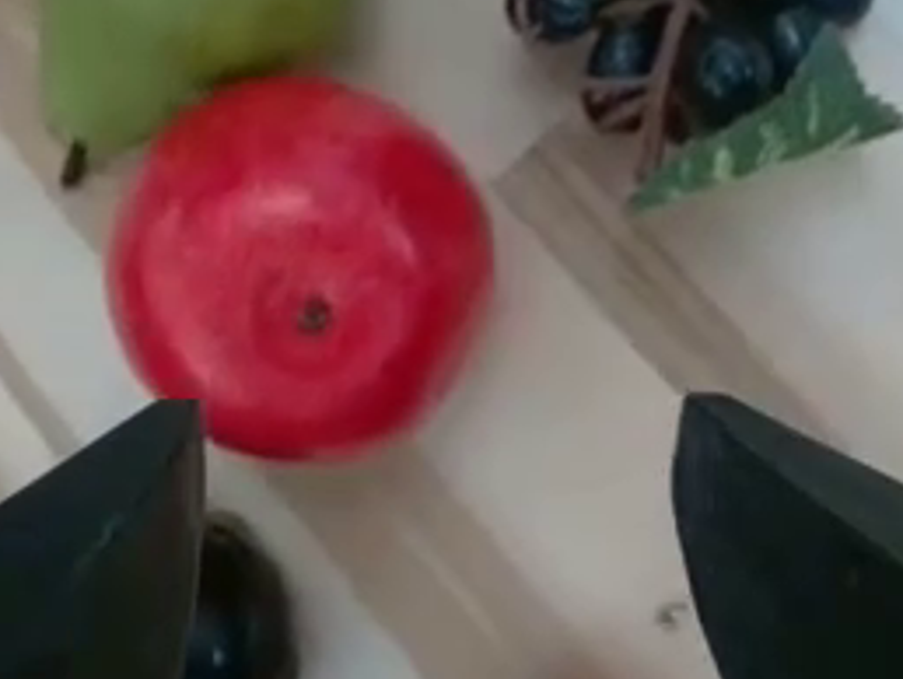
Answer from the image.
Is the red fruit at (299, 257) wider than what fits between fingers that open to 1 inch? Answer yes or no. Yes
With the wrist camera held in place, toward which side should the red fruit at (299, 257) be moved to centre it horizontally in the image? Right
